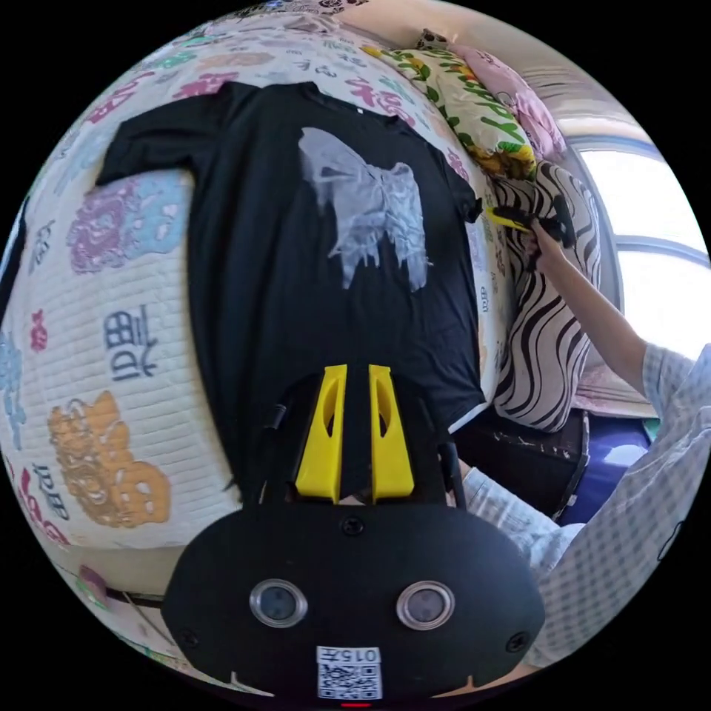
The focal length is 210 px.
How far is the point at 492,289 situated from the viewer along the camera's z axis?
21.54 inches

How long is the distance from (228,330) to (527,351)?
75.8 cm

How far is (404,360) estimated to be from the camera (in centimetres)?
32.5

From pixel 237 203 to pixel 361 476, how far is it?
40.7 centimetres

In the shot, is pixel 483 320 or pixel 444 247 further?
pixel 483 320

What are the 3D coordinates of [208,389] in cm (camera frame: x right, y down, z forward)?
(-15.1, 2.7, 17.8)

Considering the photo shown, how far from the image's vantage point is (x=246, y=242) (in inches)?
7.13

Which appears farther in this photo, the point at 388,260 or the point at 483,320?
the point at 483,320

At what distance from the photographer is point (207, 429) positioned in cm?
18.0

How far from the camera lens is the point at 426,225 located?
1.087 feet

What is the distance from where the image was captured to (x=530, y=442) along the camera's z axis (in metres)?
0.54

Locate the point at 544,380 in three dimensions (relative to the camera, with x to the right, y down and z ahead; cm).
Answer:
(60.3, 5.4, 50.7)

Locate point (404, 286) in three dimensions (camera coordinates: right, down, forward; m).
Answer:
(0.074, -0.121, 0.310)

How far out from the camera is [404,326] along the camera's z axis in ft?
1.05

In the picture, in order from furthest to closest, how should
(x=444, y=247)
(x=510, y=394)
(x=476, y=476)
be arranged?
(x=510, y=394) > (x=476, y=476) > (x=444, y=247)

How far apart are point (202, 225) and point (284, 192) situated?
10.4 centimetres

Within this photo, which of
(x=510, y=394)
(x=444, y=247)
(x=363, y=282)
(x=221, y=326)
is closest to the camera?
(x=221, y=326)

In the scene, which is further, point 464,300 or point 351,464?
point 464,300

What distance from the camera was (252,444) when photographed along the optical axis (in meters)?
0.21

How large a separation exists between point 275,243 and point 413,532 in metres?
0.26

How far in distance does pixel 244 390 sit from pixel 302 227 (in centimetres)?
19.8

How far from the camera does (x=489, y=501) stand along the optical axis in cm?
38.5

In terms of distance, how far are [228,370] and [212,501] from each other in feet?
0.55
